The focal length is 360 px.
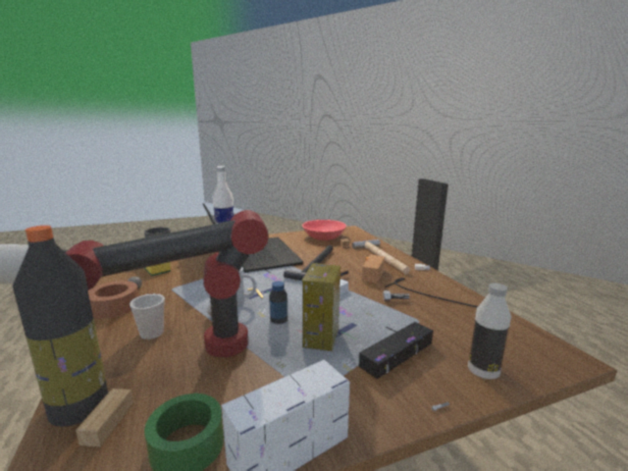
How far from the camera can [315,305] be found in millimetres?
722

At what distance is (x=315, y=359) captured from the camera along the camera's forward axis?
2.363 ft

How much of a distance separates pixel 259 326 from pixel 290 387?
352 millimetres

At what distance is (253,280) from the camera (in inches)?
36.08

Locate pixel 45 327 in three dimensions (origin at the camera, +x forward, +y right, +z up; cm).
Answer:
(50.7, -38.2, -13.1)

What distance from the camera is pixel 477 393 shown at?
63.1 cm

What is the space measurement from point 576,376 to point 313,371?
1.723ft

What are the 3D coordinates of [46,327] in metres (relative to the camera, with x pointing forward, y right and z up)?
(0.507, -0.381, -0.131)

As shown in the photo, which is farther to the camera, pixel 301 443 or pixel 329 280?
pixel 329 280

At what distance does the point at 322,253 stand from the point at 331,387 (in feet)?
2.483

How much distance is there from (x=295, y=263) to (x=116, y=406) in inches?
27.83

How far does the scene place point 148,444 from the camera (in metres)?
0.475

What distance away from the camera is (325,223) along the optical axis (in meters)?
1.573

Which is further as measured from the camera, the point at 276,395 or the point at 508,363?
the point at 508,363

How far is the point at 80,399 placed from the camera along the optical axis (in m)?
0.557

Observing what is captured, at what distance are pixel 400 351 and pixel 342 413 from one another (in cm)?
22.0

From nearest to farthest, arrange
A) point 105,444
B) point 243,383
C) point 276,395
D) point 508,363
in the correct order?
point 276,395 < point 105,444 < point 243,383 < point 508,363

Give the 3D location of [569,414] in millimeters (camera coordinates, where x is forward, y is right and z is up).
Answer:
(1678, 1204, -843)

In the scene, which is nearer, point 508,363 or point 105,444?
point 105,444

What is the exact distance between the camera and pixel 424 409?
0.596m

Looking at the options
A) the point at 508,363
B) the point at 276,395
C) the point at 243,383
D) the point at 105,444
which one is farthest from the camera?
the point at 508,363

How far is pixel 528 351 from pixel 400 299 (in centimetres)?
31.6

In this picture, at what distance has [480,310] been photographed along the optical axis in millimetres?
657
